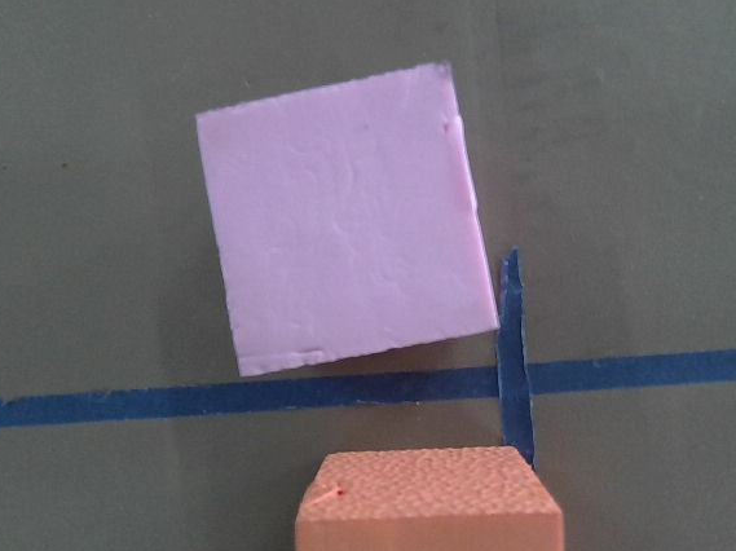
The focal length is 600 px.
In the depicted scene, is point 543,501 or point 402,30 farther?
point 402,30

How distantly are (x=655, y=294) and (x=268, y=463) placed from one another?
13.5 cm

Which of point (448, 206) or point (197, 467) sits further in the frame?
point (197, 467)

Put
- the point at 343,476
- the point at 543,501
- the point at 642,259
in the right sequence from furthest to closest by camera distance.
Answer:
1. the point at 642,259
2. the point at 343,476
3. the point at 543,501

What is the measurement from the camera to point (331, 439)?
0.193 meters

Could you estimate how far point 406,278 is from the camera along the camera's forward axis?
0.136 meters

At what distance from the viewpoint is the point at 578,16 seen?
194mm

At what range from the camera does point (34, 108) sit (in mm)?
204

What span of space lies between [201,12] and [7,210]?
94mm

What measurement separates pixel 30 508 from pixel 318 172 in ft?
0.505

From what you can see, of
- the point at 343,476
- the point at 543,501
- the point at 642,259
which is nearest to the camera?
the point at 543,501

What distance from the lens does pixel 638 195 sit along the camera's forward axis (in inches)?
7.52

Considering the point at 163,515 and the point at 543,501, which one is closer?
the point at 543,501

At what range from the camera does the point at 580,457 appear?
0.189 meters

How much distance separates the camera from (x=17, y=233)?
0.666ft

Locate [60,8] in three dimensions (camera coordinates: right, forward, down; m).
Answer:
(-0.106, 0.205, -0.092)

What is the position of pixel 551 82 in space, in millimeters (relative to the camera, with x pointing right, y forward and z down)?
(60, 194, -63)

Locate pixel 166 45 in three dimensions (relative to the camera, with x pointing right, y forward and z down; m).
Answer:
(-0.068, 0.202, -0.078)

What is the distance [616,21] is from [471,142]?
0.062 meters

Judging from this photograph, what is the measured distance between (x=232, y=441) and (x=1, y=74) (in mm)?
148

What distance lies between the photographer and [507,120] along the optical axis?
19.5cm

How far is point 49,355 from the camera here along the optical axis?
200 millimetres

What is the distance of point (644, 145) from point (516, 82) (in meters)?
0.046
